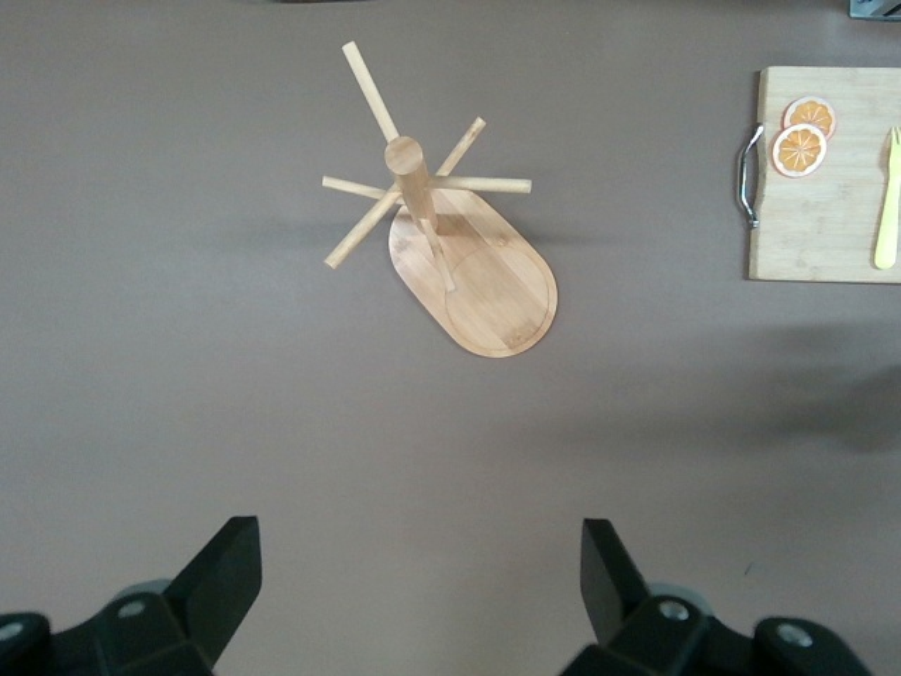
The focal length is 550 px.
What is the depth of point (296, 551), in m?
0.657
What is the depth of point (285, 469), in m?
0.650
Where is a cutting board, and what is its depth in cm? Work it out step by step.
Position in the image: (814, 235)
Edges: (824, 280), (827, 67)
Apparent size = √((827 − 824)² + (280 − 67)²) = 213 px
True size ≈ 23.8 cm
Distance from the camera = focal length × true size / apparent size = 550 × 23.8 / 213 = 61.5 cm
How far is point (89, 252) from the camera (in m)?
0.632
